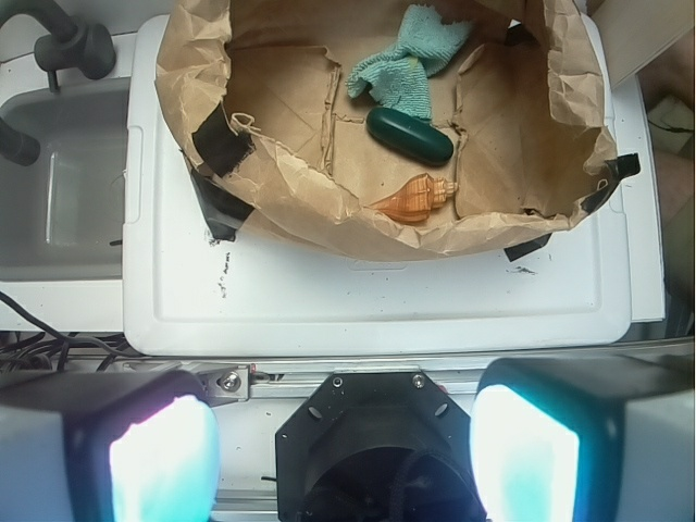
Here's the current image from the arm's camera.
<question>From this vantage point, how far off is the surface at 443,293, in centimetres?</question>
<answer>About 27.6 centimetres.</answer>
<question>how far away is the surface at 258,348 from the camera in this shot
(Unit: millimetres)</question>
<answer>Approximately 279 millimetres.</answer>
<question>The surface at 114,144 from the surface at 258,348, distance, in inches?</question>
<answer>Roughly 11.0 inches in a straight line.</answer>
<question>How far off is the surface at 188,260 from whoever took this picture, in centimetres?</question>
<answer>28.6 centimetres.</answer>
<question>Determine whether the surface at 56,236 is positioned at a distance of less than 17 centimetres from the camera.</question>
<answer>Nope.</answer>
